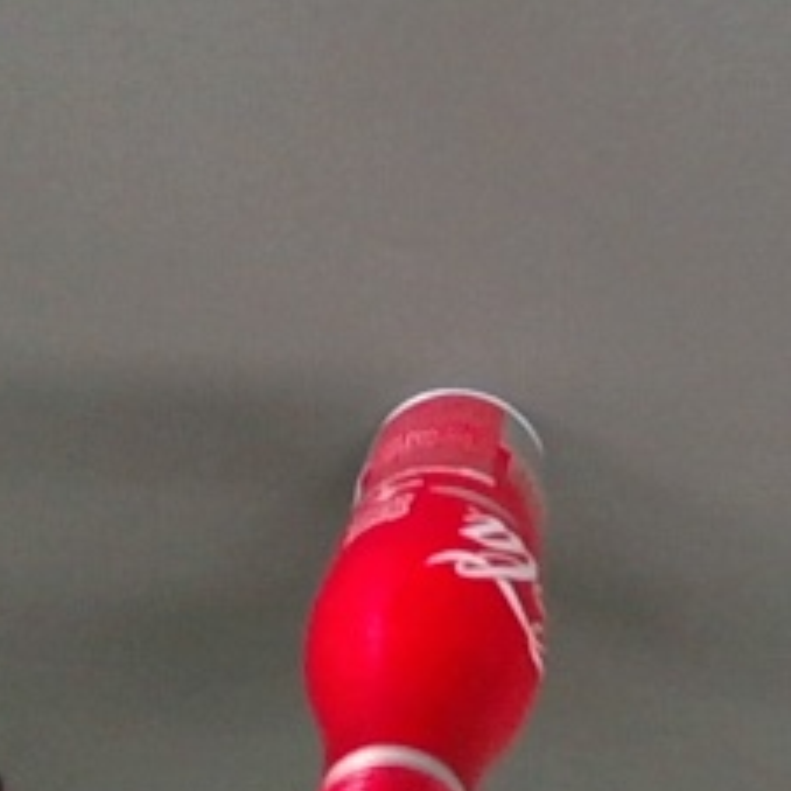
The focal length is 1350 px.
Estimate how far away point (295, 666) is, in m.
0.404
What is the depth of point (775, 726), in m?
0.405
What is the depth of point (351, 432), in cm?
38.3
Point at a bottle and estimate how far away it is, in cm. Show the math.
Location: (425, 649)
Endpoints: (305, 670), (540, 674)
Span in pixels = √((540 - 305)² + (674 - 670)²) = 235 px
True span ≈ 4.3 cm
Distance from the camera = focal length × true span / span in pixels = 1350 × 4.3 / 235 = 24.7 cm
